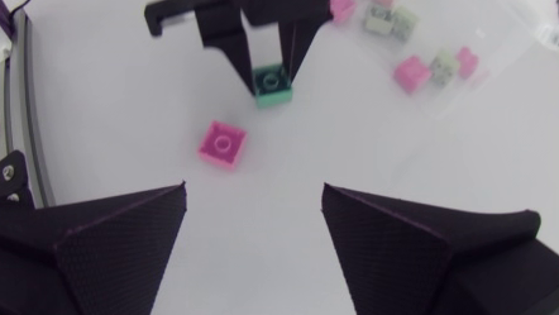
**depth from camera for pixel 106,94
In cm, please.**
Estimated at 26.0 cm.

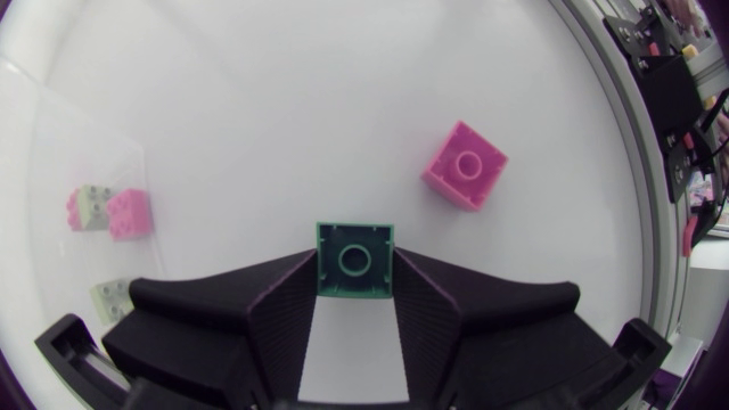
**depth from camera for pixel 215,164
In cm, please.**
Estimated at 14.2 cm.

